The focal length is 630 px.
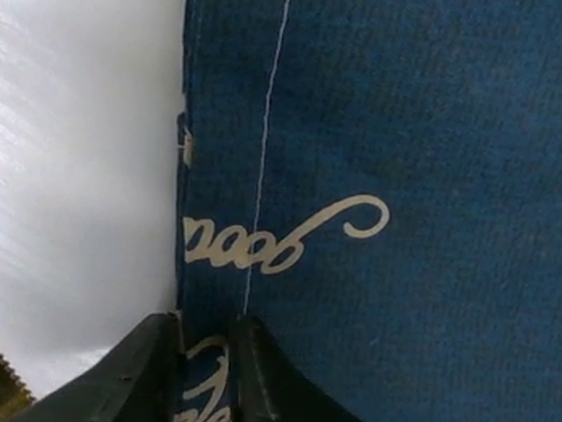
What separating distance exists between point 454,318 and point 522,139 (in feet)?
0.151

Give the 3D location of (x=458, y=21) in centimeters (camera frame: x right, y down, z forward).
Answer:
(3.5, -3.7, 13.1)

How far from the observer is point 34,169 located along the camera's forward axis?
12.8cm

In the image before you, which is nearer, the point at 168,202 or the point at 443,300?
the point at 168,202

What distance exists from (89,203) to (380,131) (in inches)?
2.51

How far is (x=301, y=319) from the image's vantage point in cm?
15.1

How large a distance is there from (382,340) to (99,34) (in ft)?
0.317

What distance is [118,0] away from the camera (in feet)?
0.401

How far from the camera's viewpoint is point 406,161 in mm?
141

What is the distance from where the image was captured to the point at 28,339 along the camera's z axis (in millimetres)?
140

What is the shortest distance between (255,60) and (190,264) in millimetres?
45

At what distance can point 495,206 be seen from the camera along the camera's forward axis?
0.151m

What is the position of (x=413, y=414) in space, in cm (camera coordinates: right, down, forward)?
(3.5, 5.4, 16.9)

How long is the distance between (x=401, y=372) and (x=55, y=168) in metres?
0.099

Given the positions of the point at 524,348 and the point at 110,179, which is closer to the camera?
the point at 110,179

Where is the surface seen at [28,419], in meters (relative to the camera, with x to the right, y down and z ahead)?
(-0.034, 0.028, 0.082)

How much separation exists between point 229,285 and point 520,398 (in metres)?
0.090

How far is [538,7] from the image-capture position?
0.440ft

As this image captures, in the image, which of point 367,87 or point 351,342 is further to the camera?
point 351,342

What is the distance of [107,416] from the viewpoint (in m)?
0.082

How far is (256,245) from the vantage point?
0.140 metres
